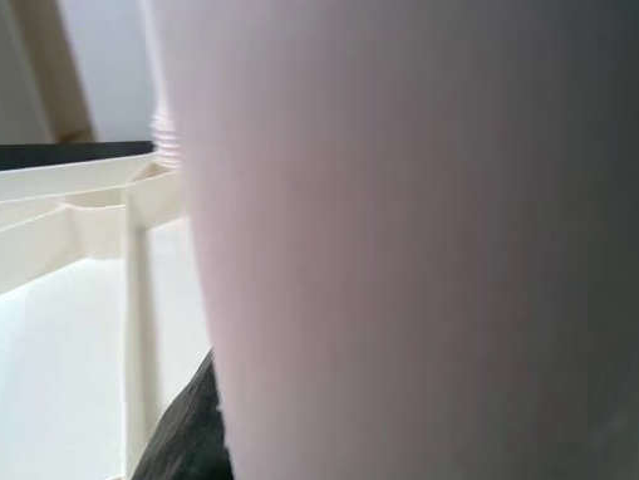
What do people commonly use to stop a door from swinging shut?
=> a doorstop
How far apart, point to point, are the spot at pixel column 446, row 261 and the point at column 367, row 406 (centimeters)? A rough figure will do. Answer in a sentence.
=> The straight-line distance between the spot at pixel column 446, row 261 and the point at column 367, row 406 is 2 cm.
If I'm looking through this camera, how far away is the point at column 443, row 474 (centimeters)? A rough figure will do. Answer in a sentence.
=> Along the camera's viewing axis, the point at column 443, row 474 is 6 cm out.
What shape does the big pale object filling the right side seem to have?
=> roughly cylindrical
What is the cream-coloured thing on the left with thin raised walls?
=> a moulded tray-like piece
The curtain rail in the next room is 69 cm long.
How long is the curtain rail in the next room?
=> 69 cm
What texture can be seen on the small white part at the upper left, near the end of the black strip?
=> It has a stack of raised ridges running around it.
What's the camera depth reading for the point at column 358, row 362 (centimeters)? A rough figure will do. Answer in a sentence.
=> The point at column 358, row 362 sits 6 cm from the camera.
Report the depth value at the spot at pixel column 446, row 261. (Unit: centimeters) A rough figure will do. Answer in a sentence.
=> The image puts the spot at pixel column 446, row 261 at a depth of 6 cm.
